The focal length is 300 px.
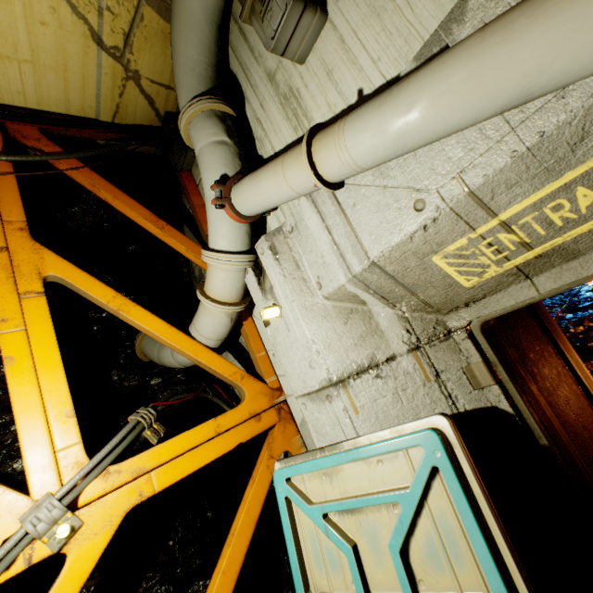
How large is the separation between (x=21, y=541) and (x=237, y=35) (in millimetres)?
5090

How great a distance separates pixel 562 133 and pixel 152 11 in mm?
4467

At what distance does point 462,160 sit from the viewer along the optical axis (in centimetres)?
164

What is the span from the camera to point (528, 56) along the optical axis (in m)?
1.12

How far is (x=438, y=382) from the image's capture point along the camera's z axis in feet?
7.80

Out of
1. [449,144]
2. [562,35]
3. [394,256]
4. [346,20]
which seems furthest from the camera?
[346,20]

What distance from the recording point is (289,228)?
2838 mm

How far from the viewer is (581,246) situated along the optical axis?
1705mm

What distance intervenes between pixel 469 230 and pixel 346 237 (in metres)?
0.85

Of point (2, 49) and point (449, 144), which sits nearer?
point (449, 144)

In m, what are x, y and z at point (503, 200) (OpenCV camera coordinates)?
(1.15, -0.53, 1.64)

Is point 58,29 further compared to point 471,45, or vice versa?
point 58,29

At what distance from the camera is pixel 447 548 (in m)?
1.80

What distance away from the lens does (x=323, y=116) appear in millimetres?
2652

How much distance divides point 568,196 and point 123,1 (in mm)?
4698

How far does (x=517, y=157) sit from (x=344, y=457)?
2.18 meters

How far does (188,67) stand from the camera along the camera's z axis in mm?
3088

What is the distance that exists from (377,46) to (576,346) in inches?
374

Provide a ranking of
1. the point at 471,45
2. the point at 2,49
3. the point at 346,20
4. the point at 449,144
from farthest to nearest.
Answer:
the point at 2,49 > the point at 346,20 > the point at 449,144 > the point at 471,45

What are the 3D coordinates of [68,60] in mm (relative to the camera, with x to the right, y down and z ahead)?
(-2756, -2846, 3578)

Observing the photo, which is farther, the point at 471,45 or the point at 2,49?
the point at 2,49

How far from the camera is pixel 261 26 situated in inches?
98.0

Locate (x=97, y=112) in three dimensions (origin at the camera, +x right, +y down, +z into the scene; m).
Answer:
(-2.85, -2.63, 4.25)
